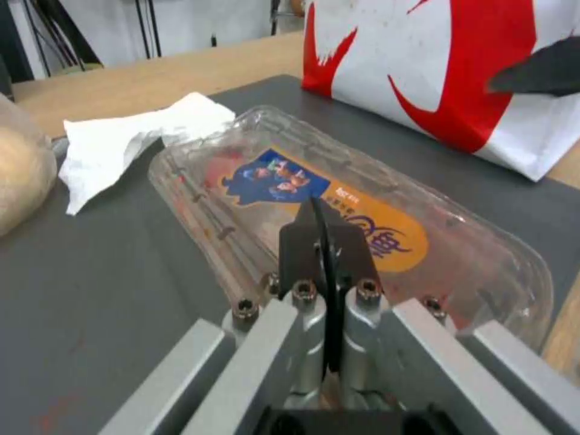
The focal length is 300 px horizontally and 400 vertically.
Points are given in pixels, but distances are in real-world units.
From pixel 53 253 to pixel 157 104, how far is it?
252mm

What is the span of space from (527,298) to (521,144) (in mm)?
107

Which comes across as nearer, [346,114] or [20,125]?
[20,125]

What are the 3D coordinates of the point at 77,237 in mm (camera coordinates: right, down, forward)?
(-142, 9, 195)

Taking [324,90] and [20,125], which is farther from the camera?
[324,90]

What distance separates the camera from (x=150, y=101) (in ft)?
1.331

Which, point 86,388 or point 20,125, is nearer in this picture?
point 86,388

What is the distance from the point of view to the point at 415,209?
223 mm

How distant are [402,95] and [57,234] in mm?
294

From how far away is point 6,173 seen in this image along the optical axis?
7.43 inches

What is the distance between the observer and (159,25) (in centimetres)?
266.3

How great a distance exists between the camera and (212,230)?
0.202 metres

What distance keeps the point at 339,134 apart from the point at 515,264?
0.575 feet

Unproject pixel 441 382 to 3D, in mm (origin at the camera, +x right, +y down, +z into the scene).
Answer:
(35, 28, 67)

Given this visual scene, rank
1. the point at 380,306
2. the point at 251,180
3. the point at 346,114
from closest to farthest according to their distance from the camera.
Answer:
the point at 380,306
the point at 251,180
the point at 346,114

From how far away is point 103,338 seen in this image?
143mm

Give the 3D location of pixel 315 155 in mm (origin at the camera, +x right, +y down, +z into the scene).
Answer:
(26, -46, 287)

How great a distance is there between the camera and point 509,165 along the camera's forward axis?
23.7 centimetres

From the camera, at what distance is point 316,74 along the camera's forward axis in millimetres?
374

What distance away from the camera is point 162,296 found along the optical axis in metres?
0.161

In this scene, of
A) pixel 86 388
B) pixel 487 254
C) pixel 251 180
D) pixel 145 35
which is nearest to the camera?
pixel 86 388

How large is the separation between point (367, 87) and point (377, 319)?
26.0cm

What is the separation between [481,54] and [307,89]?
0.233 meters
